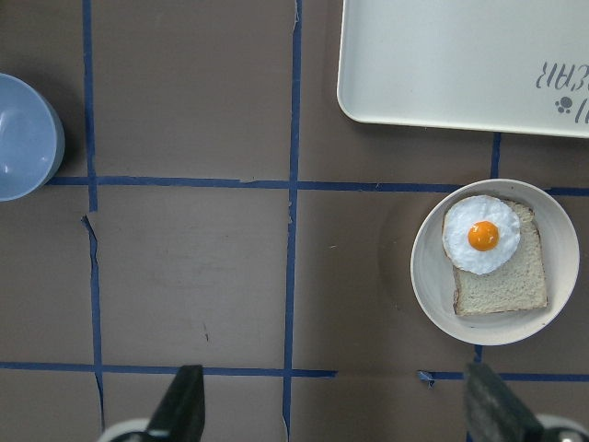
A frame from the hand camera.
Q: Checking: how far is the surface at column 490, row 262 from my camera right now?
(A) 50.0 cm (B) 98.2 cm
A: A
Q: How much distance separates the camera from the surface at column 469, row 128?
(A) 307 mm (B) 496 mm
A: B
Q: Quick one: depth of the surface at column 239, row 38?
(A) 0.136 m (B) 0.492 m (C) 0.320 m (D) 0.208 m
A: B
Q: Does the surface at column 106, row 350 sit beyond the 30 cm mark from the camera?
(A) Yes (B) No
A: A
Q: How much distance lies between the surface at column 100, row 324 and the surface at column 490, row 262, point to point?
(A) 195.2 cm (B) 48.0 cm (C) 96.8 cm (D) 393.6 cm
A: B
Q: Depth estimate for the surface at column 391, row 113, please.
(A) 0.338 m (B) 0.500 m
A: B
